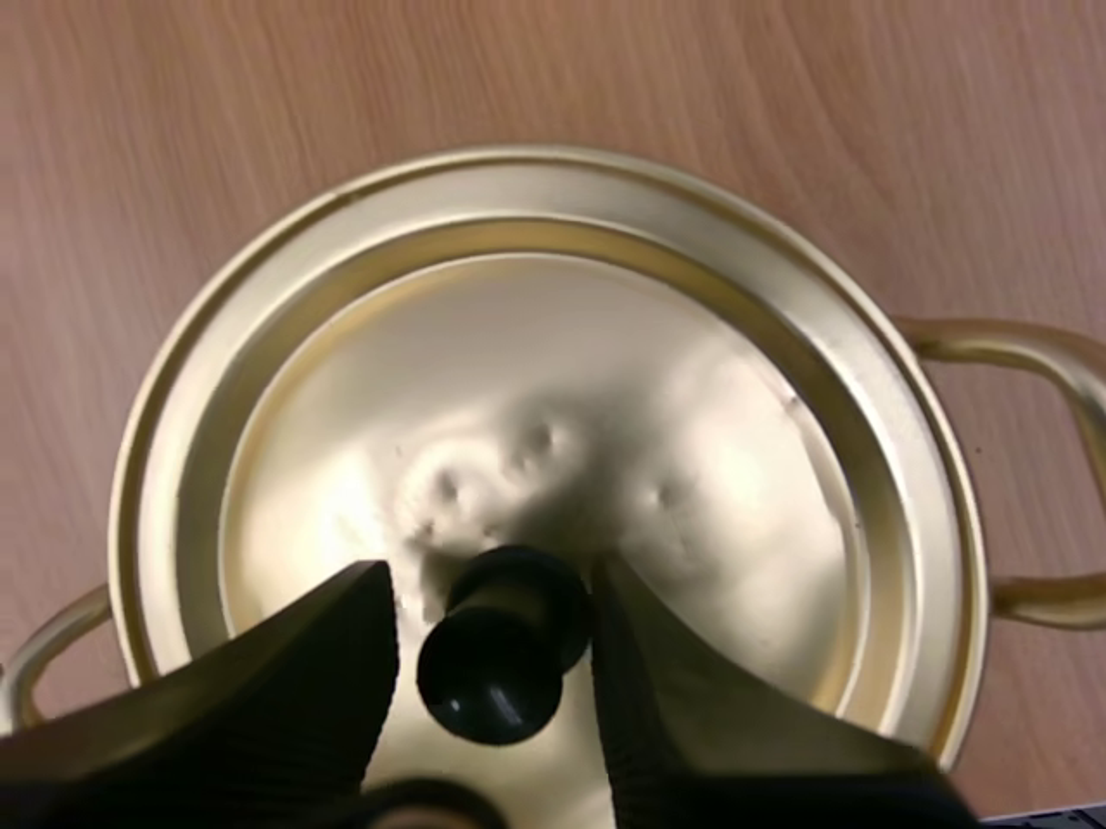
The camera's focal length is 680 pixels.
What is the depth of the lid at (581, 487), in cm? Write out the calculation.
Physical size ≈ 16.4 cm
Endpoints: (116, 487), (965, 487)
Size in the image = 965 - 116 = 849 px
Depth = focal length × physical size / size in the image = 680 × 16.4 / 849 = 13.1 cm
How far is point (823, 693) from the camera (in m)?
0.13
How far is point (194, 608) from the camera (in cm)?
14.2
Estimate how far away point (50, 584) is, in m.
0.24
